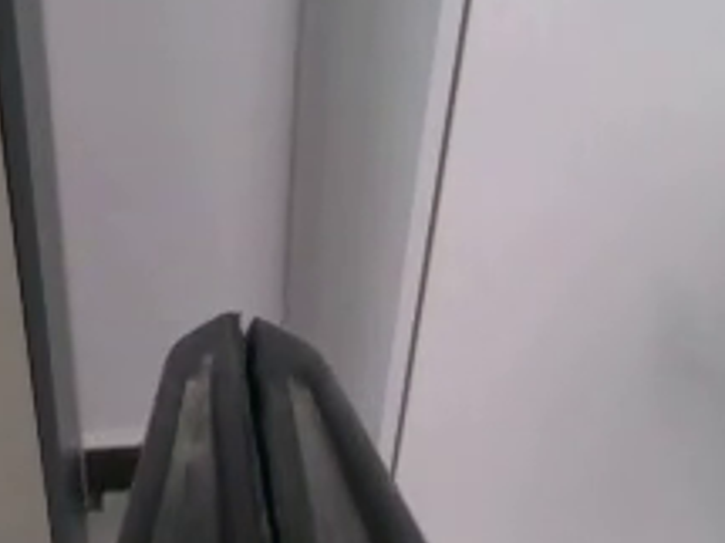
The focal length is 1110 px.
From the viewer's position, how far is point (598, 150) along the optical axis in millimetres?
451

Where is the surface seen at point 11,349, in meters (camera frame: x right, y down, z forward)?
(-0.143, 0.031, 0.432)

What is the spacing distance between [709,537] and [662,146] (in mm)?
249

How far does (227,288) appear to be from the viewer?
72.7 centimetres

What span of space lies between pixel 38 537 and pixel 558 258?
266 millimetres

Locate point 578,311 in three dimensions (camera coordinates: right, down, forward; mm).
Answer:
(89, 19, 492)

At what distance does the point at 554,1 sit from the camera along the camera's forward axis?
0.42 meters

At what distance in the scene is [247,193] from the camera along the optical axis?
0.69m

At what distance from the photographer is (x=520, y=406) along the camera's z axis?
1.700ft

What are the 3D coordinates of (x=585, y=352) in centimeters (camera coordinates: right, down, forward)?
(9.5, 3.7, 50.8)

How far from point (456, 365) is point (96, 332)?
1.052ft

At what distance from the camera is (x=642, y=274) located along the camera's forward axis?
1.609ft

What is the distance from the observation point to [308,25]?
0.62 m

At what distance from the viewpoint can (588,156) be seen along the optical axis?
1.481 feet

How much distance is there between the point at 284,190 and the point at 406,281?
0.25m

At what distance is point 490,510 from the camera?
1.825 feet
